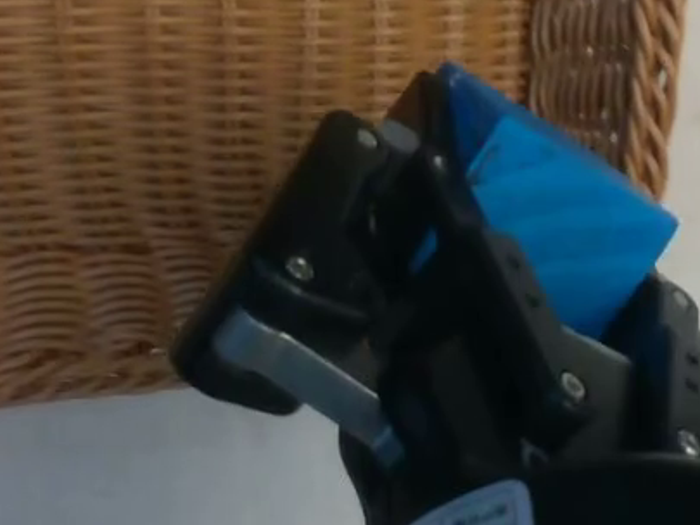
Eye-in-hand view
Query: The spot at pixel (82, 458) and the spot at pixel (6, 37): which is further from the camera?
Result: spot at pixel (82, 458)
Query: Is the spot at pixel (235, 418) more distant from the camera than 200 mm? Write 1 for yes and 0 for no.
Result: 1
Query: Which has the larger distance to the camera, the spot at pixel (363, 420) or the spot at pixel (0, 436)?
Result: spot at pixel (0, 436)
Query: Estimate the distance between the camera and the spot at pixel (76, 330). (Unit: millimeters) Just the number.
Result: 345
Query: Give me the range from the camera to the spot at pixel (71, 230). (Unit: millimeters) Just the number.
Result: 364
